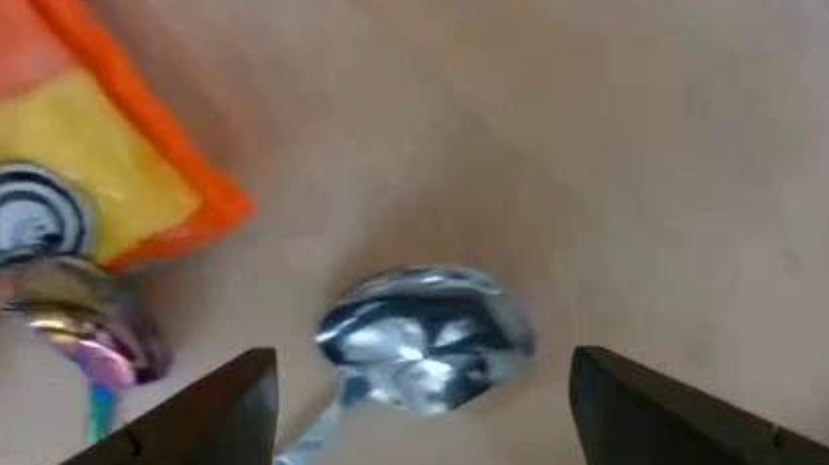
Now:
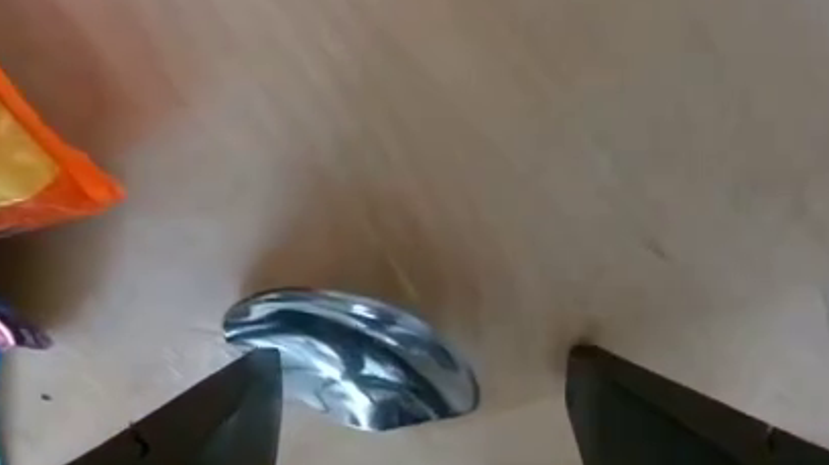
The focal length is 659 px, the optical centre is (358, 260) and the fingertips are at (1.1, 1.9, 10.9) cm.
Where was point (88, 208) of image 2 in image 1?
[224, 226]
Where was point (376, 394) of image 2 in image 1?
[451, 367]
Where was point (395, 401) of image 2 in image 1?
[464, 372]
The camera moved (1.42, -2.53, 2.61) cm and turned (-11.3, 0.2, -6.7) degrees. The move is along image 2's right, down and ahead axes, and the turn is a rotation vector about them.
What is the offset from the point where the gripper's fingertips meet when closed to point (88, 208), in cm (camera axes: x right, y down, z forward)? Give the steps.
Match in image 1: (224, 226)
Lens distortion: small
Without the rotation = (224, 226) rotated by (11.3, -0.2, 6.7) degrees = (230, 76)
Parallax in x = 230 - 88 = 142 px
Pixels from centre = 230 - 358 = -128 px
Depth = (focal length × move right - pixels from centre × move ahead) / parallax = (659 × 1.42 - (-128) × 2.61) / 142 = (935.78 - (-334.08)) / 142 = 1269.86 / 142 = 8.9 cm
Right of the camera = (x - centre x) × depth / focal length = (88 - 358) × 8.9 / 659 = -3.6 cm
Down from the camera = (y - centre y) × depth / focal length = (208 - 260) × 8.9 / 659 = -0.7 cm
Offset = (right, down, depth) - fingertips = (-3.6, -0.7, 8.9) - (1.1, 1.9, 10.9) = (-4.7, -2.6, -2.0) cm
Between the fingers? no
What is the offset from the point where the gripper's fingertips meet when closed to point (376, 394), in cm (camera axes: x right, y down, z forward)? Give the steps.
Match in image 1: (451, 367)
Lens distortion: small
Without the rotation = (451, 367) rotated by (11.3, -0.2, 6.7) degrees = (442, 246)
Parallax in y = 246 - 394 = -148 px
Pixels from centre = 246 - 260 = -14 px
Depth = (focal length × move down - pixels from centre × move ahead) / parallax = (659 × (-2.53) - (-14) × 2.61) / (-148) = (-1667.27 - (-36.54)) / (-148) = -1630.73 / (-148) = 11.0 cm
Right of the camera = (x - centre x) × depth / focal length = (376 - 358) × 11.0 / 659 = 0.3 cm
Down from the camera = (y - centre y) × depth / focal length = (394 - 260) × 11.0 / 659 = 2.2 cm
Offset = (right, down, depth) - fingertips = (0.3, 2.2, 11.0) - (1.1, 1.9, 10.9) = (-0.8, 0.3, 0.1) cm
Between the fingers? yes
